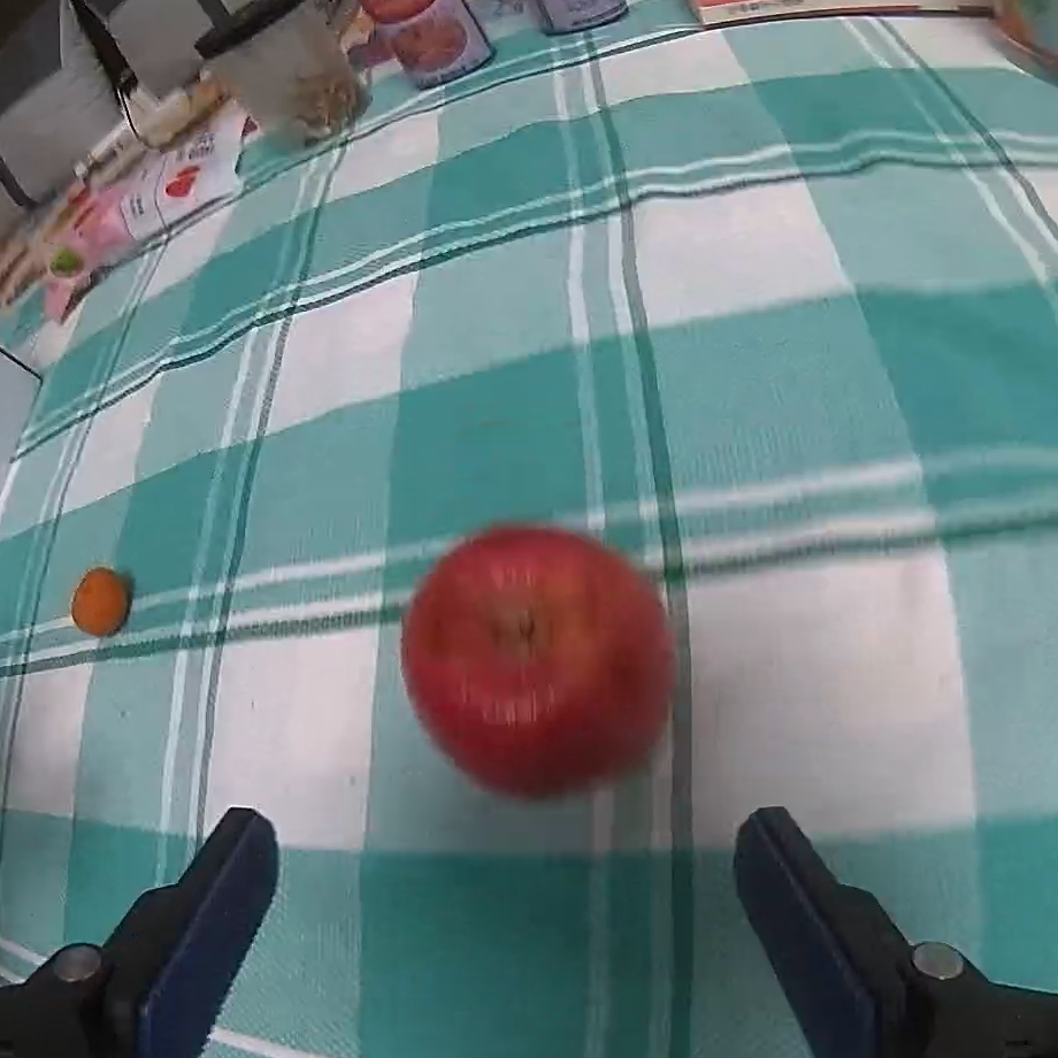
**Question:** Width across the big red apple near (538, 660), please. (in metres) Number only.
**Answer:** 0.063

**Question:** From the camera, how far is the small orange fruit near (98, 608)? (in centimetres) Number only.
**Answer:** 29.1

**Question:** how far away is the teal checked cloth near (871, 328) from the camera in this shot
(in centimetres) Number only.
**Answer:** 20.0

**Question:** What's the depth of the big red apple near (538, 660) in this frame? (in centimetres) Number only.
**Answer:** 15.3

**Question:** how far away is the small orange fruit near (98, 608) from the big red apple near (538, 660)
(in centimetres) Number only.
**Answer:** 23.9

